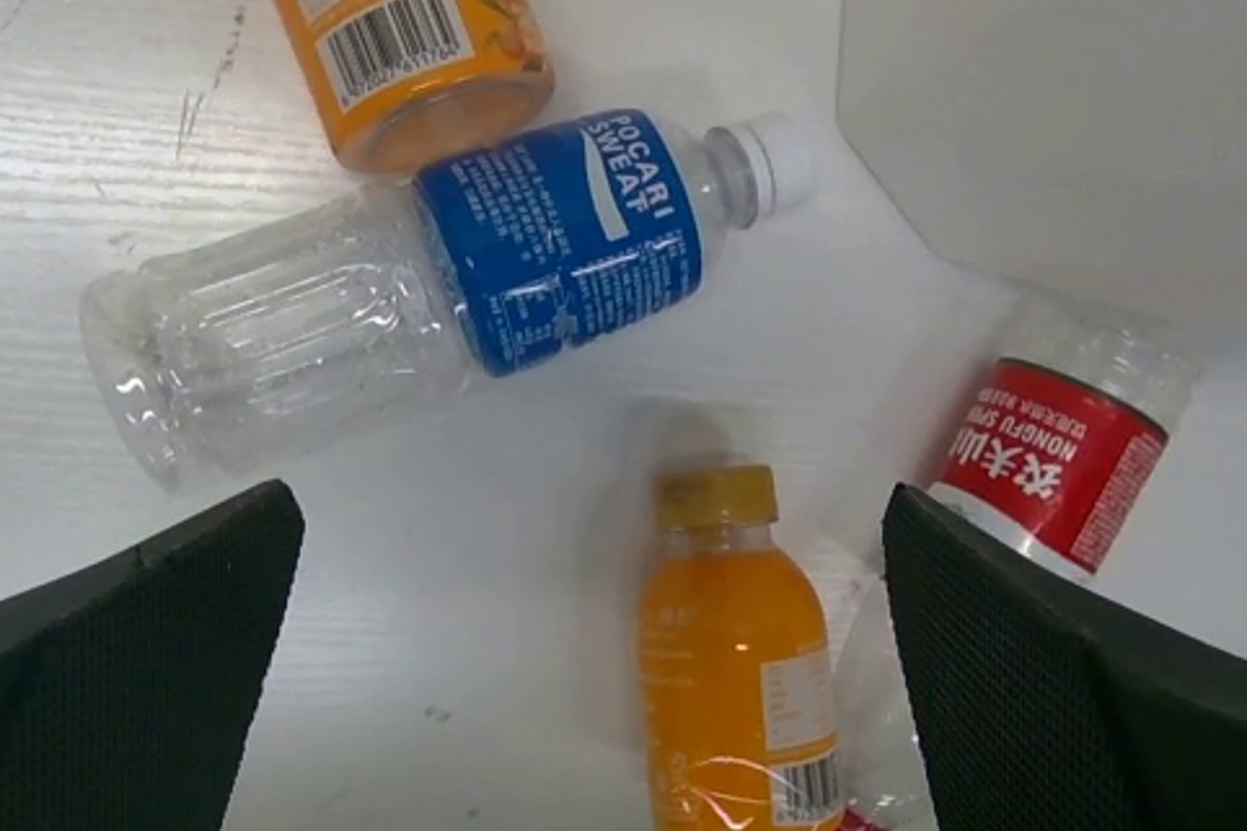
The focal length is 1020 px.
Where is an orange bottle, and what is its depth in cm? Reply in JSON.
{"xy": [733, 630], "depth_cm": 30.9}
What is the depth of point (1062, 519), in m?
0.330
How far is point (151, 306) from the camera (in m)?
0.268
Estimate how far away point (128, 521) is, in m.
0.309
